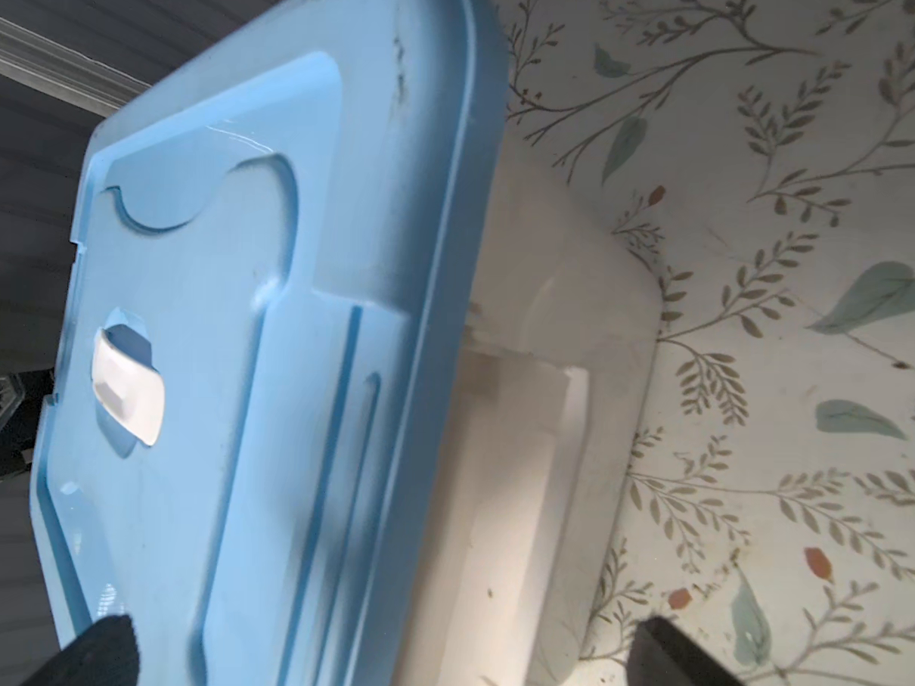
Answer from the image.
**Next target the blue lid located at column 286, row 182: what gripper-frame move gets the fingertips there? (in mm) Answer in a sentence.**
Travel 21 mm to the left, 67 mm up and 66 mm forward.

